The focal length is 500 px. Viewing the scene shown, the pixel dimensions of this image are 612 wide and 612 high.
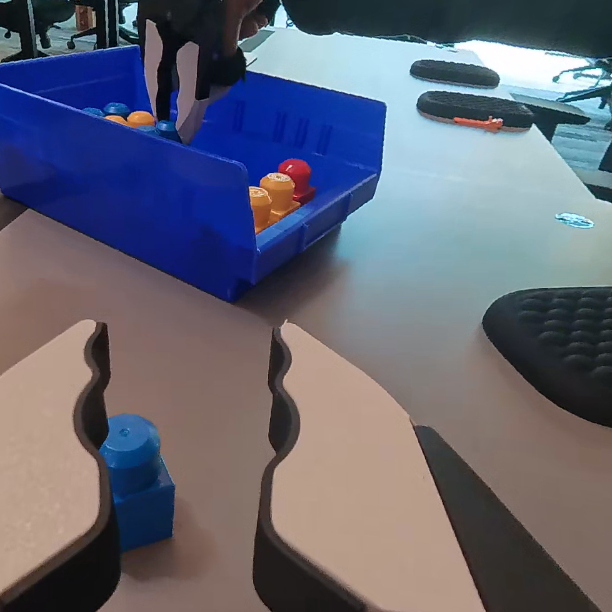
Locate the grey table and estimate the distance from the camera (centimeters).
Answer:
(437, 284), 44.1 centimeters

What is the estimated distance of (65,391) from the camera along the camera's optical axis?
88 mm

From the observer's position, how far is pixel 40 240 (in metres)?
0.381

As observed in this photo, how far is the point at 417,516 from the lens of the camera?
77 mm

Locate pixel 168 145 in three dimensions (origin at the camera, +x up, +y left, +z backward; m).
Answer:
(0.096, 0.088, -0.309)

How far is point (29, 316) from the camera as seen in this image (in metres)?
0.302

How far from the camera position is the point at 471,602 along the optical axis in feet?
0.216

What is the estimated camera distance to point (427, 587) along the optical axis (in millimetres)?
66

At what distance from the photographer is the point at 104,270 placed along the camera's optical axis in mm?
364

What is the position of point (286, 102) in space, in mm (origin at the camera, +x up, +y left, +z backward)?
(182, 27, -493)

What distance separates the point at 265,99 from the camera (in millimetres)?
500
